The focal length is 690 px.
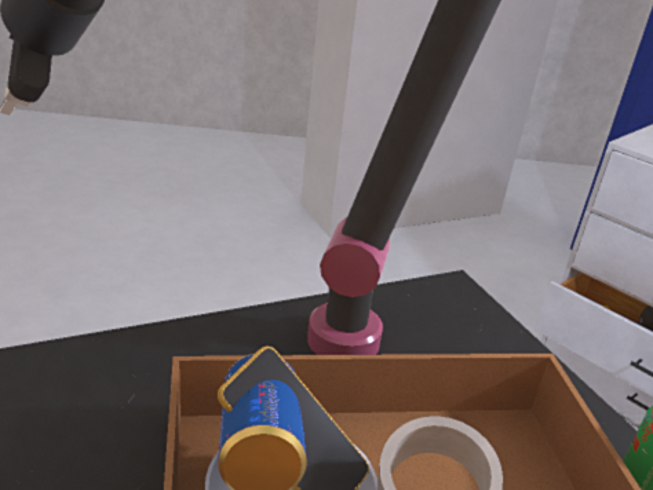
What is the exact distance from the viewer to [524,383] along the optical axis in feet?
2.33

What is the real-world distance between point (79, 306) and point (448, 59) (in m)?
1.95

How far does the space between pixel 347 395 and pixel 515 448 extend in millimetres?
174

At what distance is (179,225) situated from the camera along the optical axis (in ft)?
9.24

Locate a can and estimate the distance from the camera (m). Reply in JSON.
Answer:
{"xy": [262, 441], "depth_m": 0.493}

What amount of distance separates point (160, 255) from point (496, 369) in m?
2.07

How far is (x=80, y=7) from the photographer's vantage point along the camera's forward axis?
2.002ft

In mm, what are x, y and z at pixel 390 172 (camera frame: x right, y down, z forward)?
(61, -69, 660)

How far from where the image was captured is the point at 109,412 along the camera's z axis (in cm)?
66.6

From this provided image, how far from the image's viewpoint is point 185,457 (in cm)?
62.3

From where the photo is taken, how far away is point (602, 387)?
6.054 ft

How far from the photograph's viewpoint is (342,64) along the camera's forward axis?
254.7 cm

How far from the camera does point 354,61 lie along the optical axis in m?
2.50

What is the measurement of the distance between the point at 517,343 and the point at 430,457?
0.784ft

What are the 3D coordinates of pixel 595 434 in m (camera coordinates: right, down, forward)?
(0.239, 0.168, 0.610)
